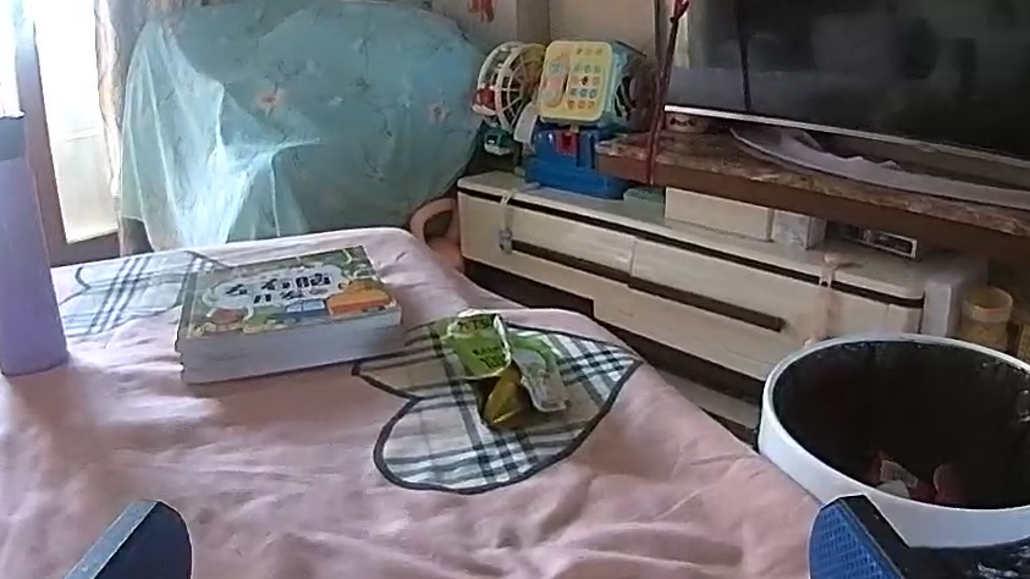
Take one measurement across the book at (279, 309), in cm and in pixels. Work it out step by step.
True size: about 15.8 cm
Opposite edges: (178, 324), (391, 294)
Size in pixels = sqrt((391 - 178)^2 + (324 - 294)^2) = 215 px
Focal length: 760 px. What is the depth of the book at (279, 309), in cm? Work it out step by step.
Distance from the camera = focal length * true size / size in pixels = 760 * 15.8 / 215 = 55.9 cm
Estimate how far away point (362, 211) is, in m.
1.791
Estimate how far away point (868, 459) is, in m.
0.459
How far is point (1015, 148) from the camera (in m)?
1.037
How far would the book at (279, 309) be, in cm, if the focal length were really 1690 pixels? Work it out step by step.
Distance from the camera = focal length * true size / size in pixels = 1690 * 15.8 / 215 = 124.2 cm
